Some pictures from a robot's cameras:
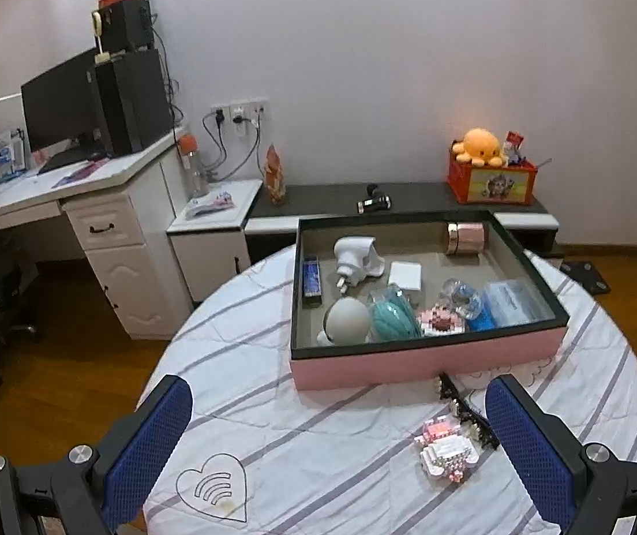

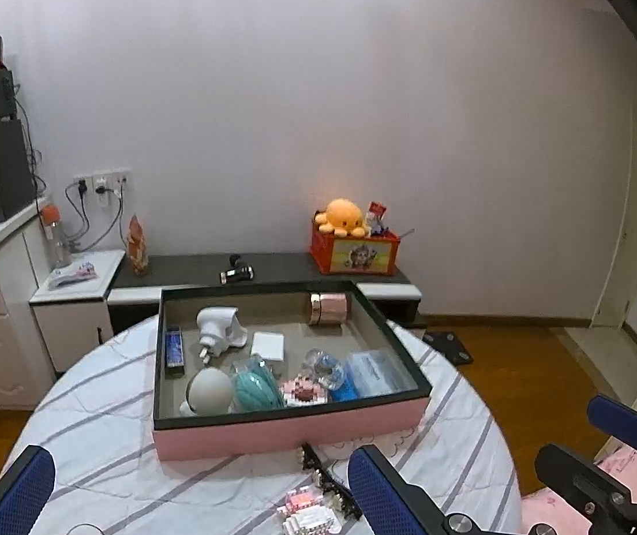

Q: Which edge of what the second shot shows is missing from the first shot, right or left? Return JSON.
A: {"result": "right"}
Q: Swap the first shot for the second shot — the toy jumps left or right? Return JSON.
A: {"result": "left"}
